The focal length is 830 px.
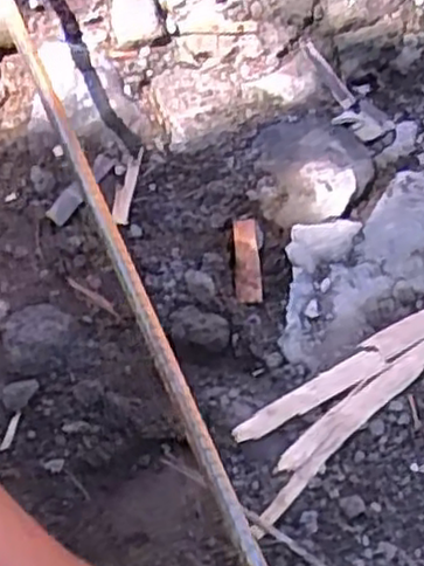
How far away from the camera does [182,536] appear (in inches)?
19.14

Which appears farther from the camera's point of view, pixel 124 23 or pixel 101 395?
pixel 124 23

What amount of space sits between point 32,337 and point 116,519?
4.76 inches

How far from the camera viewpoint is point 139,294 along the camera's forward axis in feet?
1.403

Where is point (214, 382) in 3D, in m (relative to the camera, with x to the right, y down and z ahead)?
(0.002, 0.061, 0.519)

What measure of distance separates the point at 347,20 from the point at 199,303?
0.226 metres

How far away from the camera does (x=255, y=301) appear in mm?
539

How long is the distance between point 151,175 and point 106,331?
108 millimetres

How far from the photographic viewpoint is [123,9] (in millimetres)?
592

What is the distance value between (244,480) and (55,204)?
21.6 centimetres

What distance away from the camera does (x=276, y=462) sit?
1.604 ft

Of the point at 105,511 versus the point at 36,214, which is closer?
the point at 105,511

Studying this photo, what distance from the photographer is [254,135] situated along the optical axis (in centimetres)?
55.4

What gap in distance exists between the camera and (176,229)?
0.549 metres

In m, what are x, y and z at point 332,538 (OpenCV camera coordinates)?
(0.069, 0.144, 0.474)

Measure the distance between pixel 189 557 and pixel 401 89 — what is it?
333 mm

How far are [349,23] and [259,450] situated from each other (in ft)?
0.982

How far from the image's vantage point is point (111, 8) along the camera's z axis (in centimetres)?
59.4

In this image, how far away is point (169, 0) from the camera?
1.949 ft

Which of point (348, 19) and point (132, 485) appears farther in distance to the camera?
point (348, 19)

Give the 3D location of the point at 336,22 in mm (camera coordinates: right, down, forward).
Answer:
(88, -184, 570)
